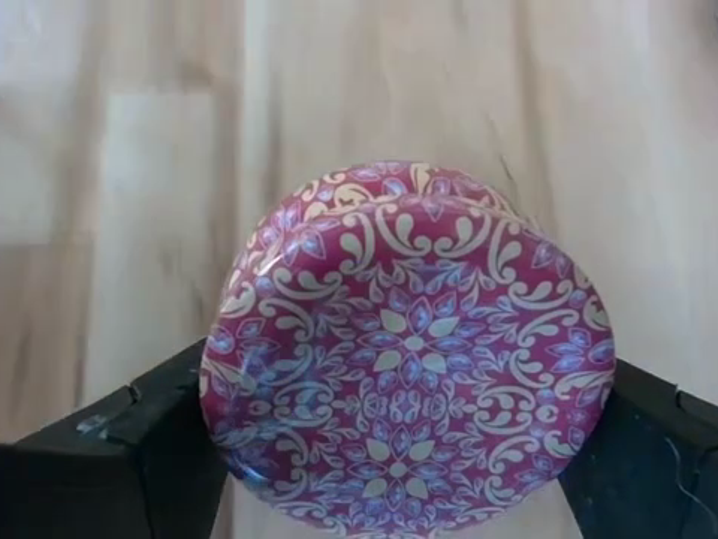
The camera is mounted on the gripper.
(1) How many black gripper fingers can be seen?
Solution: Two
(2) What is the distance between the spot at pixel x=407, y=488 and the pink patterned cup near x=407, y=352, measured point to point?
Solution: approx. 2.4 cm
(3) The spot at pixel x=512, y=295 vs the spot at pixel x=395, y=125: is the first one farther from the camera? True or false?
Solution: false
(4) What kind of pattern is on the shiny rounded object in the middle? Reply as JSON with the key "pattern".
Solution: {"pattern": "floral with scrolls"}
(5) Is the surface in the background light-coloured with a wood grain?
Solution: Yes, it is.
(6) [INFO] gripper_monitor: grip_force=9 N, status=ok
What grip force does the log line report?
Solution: 9 N
